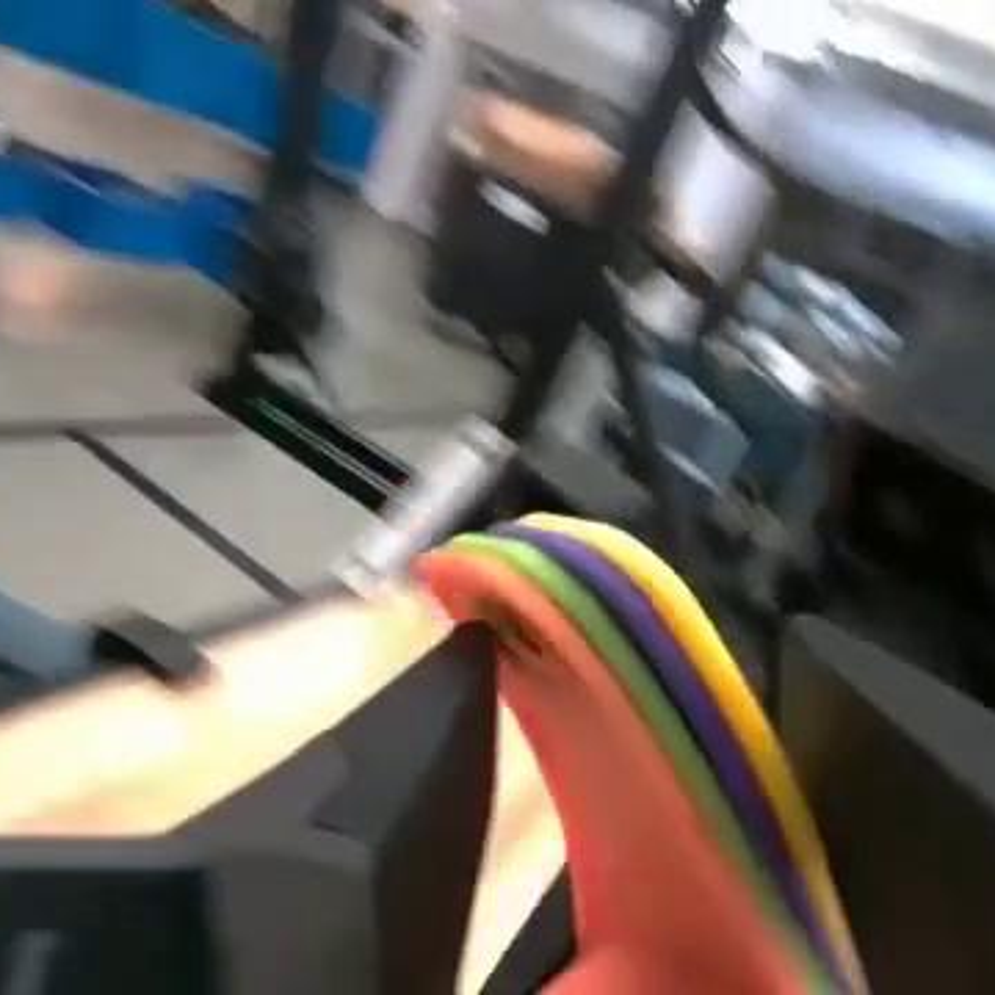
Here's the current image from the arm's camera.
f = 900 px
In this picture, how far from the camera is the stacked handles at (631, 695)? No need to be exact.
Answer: approx. 0.09 m
